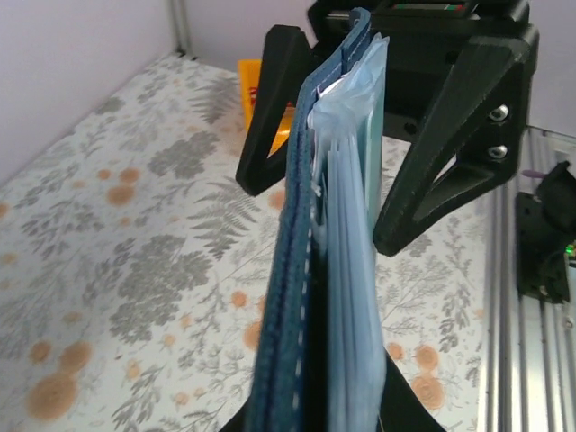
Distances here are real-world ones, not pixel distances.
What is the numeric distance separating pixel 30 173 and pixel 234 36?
0.476 m

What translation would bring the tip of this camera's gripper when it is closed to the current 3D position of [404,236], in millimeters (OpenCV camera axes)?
(30, -27, 39)

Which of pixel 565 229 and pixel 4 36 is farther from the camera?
pixel 4 36

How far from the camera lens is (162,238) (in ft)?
1.820

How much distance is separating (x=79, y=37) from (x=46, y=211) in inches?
11.36

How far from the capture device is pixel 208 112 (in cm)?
73.5

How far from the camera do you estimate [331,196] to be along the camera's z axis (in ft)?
0.230

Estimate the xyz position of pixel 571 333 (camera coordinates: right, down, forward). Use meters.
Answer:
(0.371, 0.154, 0.473)

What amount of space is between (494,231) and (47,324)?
617 mm

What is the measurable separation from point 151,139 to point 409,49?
1.965 ft

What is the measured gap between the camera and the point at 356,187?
0.233 feet

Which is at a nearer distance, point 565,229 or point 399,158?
point 565,229

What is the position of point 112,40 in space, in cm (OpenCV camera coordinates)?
(-31.0, -31.2, 71.9)

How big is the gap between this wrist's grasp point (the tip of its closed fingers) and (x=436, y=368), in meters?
0.418

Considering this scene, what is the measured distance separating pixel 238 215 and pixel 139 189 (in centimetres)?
15.9

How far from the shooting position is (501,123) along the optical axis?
0.141 m

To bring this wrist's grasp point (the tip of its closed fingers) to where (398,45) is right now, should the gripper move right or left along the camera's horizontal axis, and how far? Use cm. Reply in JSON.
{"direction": "right", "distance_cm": 3.4}

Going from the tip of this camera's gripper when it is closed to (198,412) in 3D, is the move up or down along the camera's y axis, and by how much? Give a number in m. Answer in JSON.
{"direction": "down", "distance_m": 0.172}

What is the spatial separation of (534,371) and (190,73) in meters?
0.783

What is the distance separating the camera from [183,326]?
0.477 meters

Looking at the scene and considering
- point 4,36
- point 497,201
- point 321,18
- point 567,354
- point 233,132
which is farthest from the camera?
point 233,132

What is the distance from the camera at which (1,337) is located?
465 mm

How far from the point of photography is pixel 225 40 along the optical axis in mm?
857

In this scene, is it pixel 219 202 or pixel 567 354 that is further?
pixel 219 202

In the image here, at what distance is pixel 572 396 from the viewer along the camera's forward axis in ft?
1.395

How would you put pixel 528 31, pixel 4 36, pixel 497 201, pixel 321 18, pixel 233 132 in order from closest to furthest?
pixel 528 31
pixel 321 18
pixel 4 36
pixel 497 201
pixel 233 132

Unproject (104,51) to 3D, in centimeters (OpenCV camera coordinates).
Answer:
(-31.8, -28.7, 70.9)
